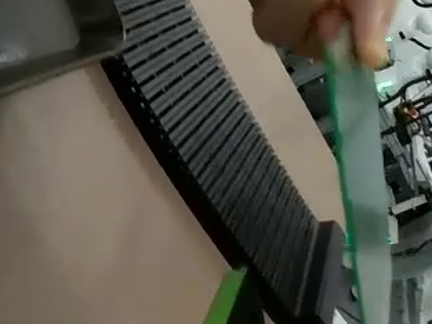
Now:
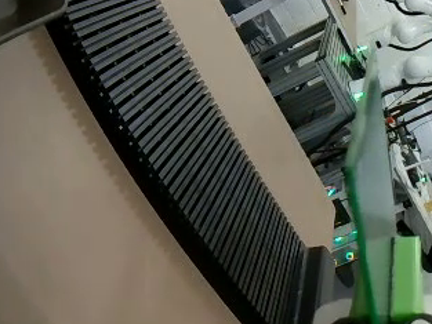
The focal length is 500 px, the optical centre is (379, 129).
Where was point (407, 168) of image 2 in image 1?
[429, 160]
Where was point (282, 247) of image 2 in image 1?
[291, 219]
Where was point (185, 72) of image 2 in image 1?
[201, 45]
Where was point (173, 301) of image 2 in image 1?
[179, 261]
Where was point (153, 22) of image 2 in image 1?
out of view
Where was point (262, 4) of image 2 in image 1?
out of view
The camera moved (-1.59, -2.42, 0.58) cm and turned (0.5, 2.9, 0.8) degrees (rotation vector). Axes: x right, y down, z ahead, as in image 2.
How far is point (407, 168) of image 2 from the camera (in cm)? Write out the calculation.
Same point in image 1: (429, 160)
Lens distortion: small
With the camera's turn undone = (429, 160) rotated by (-0.5, -2.9, -0.8) degrees = (404, 164)
Parallax in y = 164 - 168 = -4 px, too small to triangulate
Depth ≈ 258.1 cm
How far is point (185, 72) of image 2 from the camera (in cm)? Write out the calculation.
Same point in image 1: (201, 45)
Lens distortion: too large to triangulate
Depth ≈ 50.6 cm
